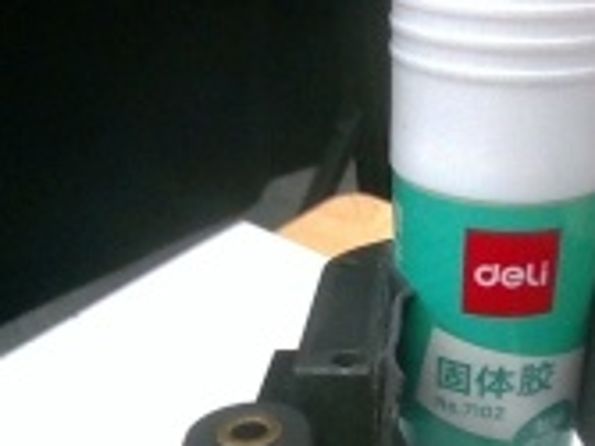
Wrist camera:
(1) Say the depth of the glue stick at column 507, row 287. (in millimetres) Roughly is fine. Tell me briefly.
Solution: Its depth is about 81 mm.
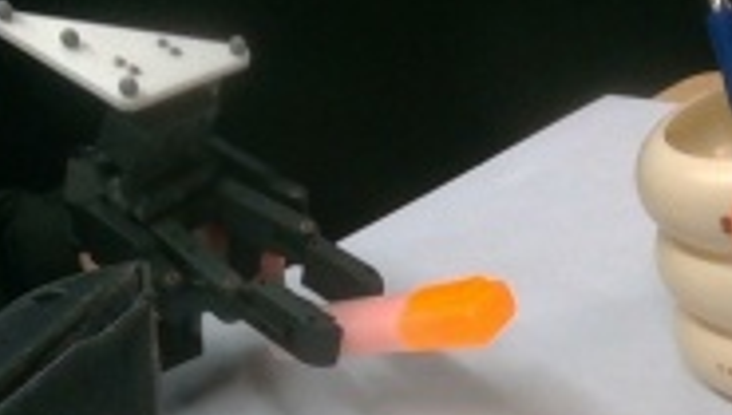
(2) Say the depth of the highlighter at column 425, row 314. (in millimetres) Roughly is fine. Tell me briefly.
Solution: Its depth is about 299 mm.
